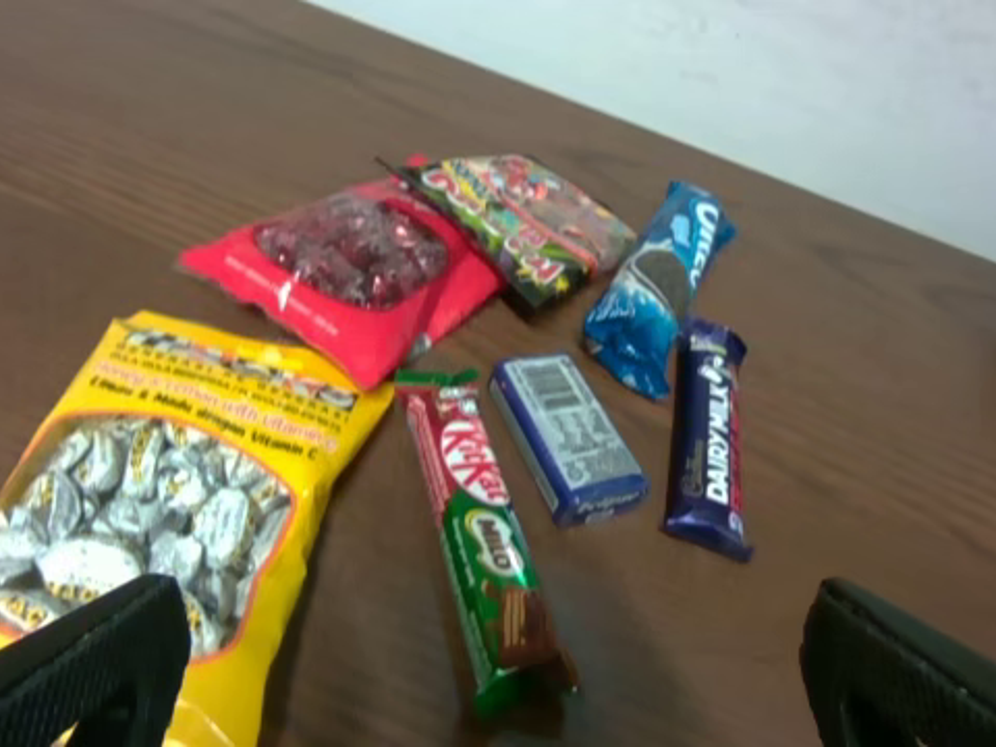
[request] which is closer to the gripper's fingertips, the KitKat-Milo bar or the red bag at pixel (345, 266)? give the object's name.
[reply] KitKat-Milo bar
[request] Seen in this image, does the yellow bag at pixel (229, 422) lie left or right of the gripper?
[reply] left
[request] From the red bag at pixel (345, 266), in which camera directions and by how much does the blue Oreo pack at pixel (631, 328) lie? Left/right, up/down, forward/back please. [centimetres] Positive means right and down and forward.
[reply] [13.2, 2.6, 2.0]
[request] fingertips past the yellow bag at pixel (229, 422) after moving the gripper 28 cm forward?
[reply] Yes.
